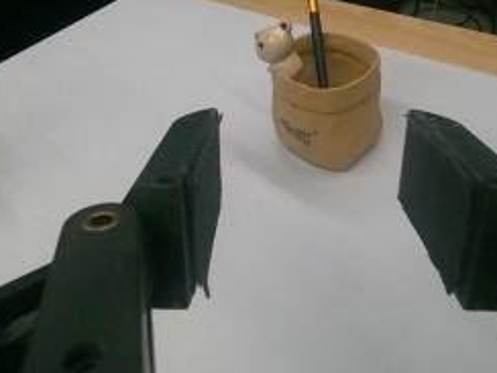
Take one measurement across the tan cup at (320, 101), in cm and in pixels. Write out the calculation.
True size ≈ 7.4 cm
Endpoints: (274, 103), (378, 100)
Apparent size = sqrt((378 - 274)^2 + (103 - 100)^2) = 104 px
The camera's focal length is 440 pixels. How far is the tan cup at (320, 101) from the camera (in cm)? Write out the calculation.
Distance from the camera = focal length * true size / apparent size = 440 * 7.4 / 104 = 31.3 cm
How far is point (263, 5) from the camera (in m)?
0.611
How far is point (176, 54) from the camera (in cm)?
50.9
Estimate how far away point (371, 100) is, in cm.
30.5
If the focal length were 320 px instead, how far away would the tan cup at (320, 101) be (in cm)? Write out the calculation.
Distance from the camera = focal length * true size / apparent size = 320 * 7.4 / 104 = 22.8 cm
